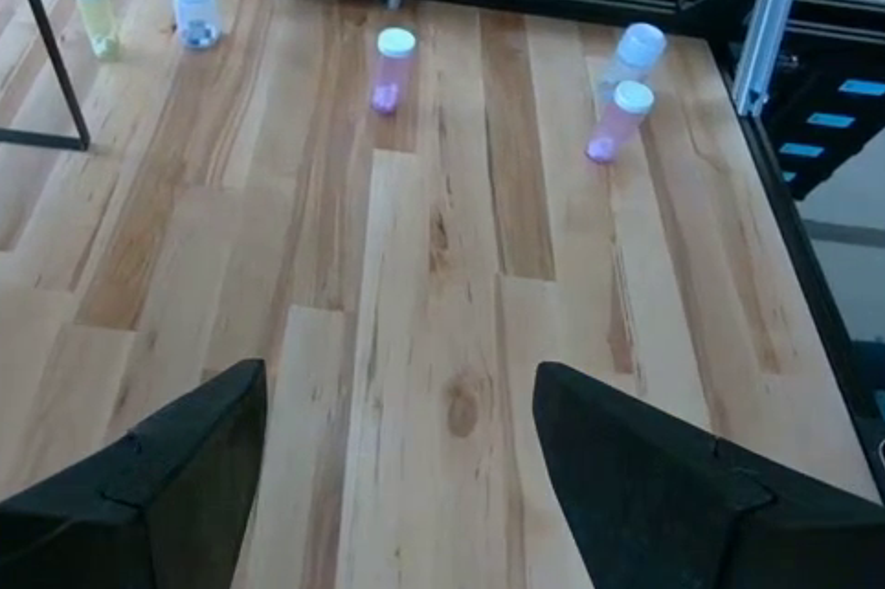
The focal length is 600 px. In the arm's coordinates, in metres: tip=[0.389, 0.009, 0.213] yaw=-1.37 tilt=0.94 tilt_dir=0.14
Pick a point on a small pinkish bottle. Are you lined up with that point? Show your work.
Small pinkish bottle: pixel (630, 107)
Spot straight below the gripper: (339, 576)
Offset right in the picture: about 0.197 m
Offset up in the picture: about 0.295 m
Picture right, in the arm's axes = (cos(yaw), sin(yaw)) = (cos(-1.37), sin(-1.37)) = (0.199, -0.980)
Picture up, in the arm's axes = (-sin(yaw), cos(yaw)) = (0.980, 0.199)
Move = offset right * picture right + offset up * picture up = 0.197 * (0.199, -0.980) + 0.295 * (0.980, 0.199) = (0.328, -0.134) m
Goal = tip + move = (0.389, 0.009) + (0.328, -0.134) = (0.717, -0.125) m
Distance to move = sqrt(0.328^2 + (-0.134)^2) = 0.354 m
Lined up (within 0.02 m)? 0.354 >= 0.02, so no
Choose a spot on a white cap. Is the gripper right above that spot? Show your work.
White cap: pixel (397, 41)
Spot straight below the gripper: (339, 576)
Offset right in the picture: about 0.031 m
Offset up in the picture: about 0.339 m
Picture right, in the arm's axes = (cos(yaw), sin(yaw)) = (cos(-1.37), sin(-1.37)) = (0.199, -0.980)
Picture up, in the arm's axes = (-sin(yaw), cos(yaw)) = (0.980, 0.199)
Move = offset right * picture right + offset up * picture up = 0.031 * (0.199, -0.980) + 0.339 * (0.980, 0.199) = (0.338, 0.037) m
Goal = tip + move = (0.389, 0.009) + (0.338, 0.037) = (0.727, 0.046) m
Distance to move = sqrt(0.338^2 + 0.037^2) = 0.340 m
Lined up (within 0.02 m)? 0.340 >= 0.02, so no
